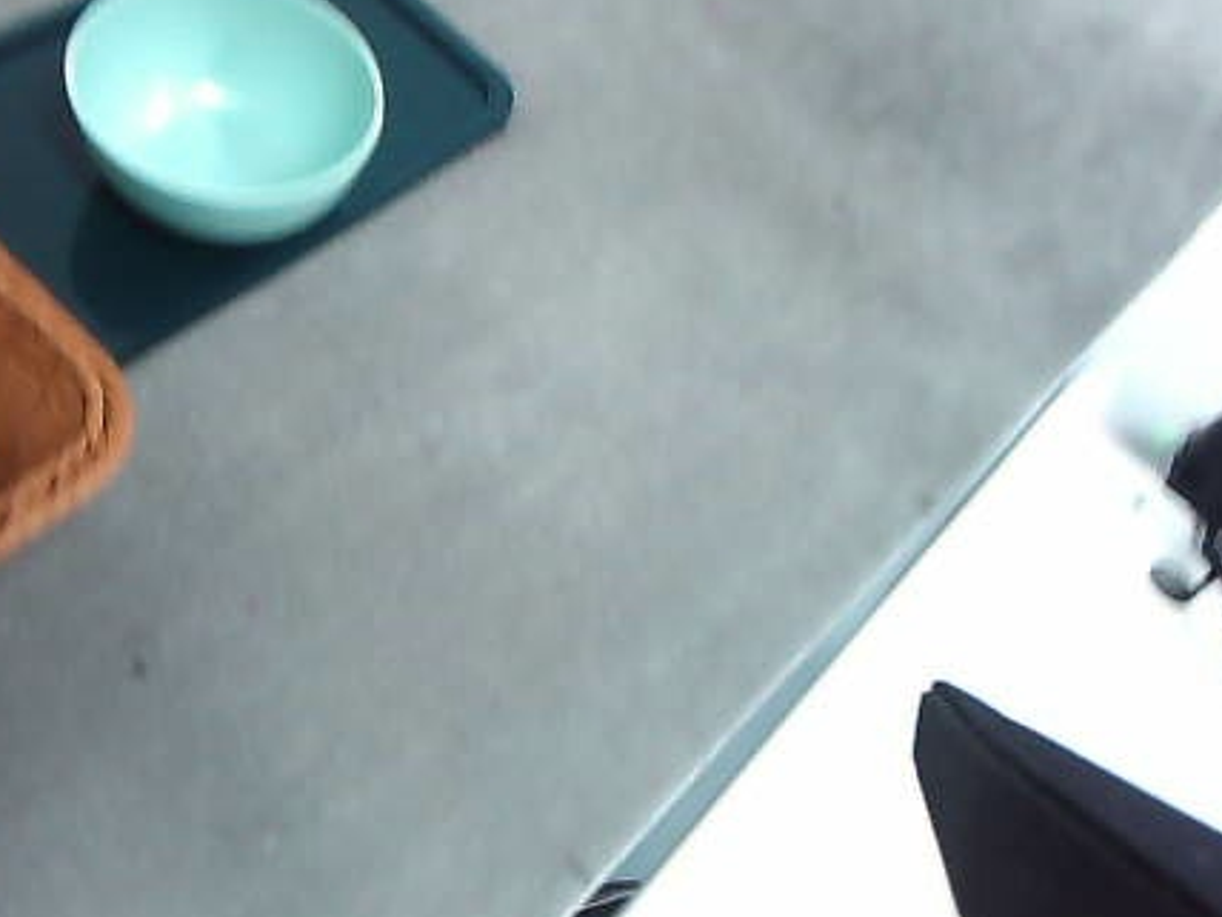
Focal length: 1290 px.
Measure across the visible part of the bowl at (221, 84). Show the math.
True span ≈ 11.8 cm
Edge pixels: (72, 102), (381, 102)
Span in the image = 381 - 72 = 309 px
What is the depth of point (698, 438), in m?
0.526
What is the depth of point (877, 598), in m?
0.507
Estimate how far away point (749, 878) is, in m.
0.435
